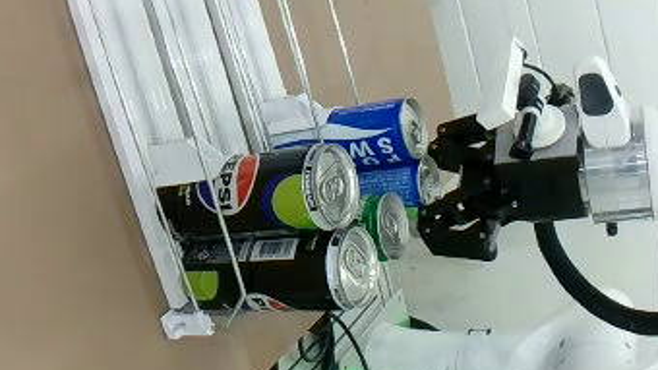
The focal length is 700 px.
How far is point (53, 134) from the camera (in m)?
0.435
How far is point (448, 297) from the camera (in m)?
2.156
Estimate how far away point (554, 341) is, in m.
0.914
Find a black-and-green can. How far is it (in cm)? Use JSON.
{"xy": [283, 190], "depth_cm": 42.5}
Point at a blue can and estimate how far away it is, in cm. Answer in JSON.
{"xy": [417, 181], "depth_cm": 56.0}
